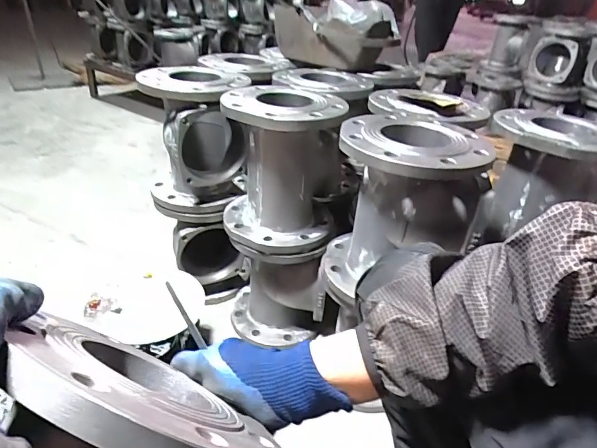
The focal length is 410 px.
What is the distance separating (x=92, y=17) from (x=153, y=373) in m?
2.040

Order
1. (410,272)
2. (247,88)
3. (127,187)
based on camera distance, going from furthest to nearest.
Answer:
1. (127,187)
2. (247,88)
3. (410,272)

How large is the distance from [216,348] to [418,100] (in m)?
0.583

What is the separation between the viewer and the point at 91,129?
184.9 cm

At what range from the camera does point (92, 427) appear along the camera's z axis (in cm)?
17.9

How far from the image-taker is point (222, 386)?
0.340 metres

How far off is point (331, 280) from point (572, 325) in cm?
41.9

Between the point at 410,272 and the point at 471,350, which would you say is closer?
the point at 471,350

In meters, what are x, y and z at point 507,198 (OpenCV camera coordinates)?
(0.388, -0.047, 0.756)

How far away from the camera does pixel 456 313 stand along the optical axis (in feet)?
1.014

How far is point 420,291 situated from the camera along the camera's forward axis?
0.326m

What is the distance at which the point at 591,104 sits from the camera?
1.538 metres

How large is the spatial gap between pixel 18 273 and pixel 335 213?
805 millimetres

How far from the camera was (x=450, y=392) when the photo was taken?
1.033ft

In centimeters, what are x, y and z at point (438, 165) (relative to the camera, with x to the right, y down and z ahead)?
(17.0, -7.1, 49.5)

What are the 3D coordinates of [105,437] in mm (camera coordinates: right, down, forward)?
(-85, 94, 179)

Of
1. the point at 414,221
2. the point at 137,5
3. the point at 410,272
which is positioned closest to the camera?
the point at 410,272

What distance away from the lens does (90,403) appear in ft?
0.595

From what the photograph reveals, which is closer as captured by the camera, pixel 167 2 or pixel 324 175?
pixel 324 175

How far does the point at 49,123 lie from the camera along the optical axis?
1.816 m

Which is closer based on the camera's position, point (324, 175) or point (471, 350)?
point (471, 350)

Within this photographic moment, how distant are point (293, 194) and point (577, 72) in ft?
4.728

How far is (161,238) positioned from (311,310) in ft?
1.451
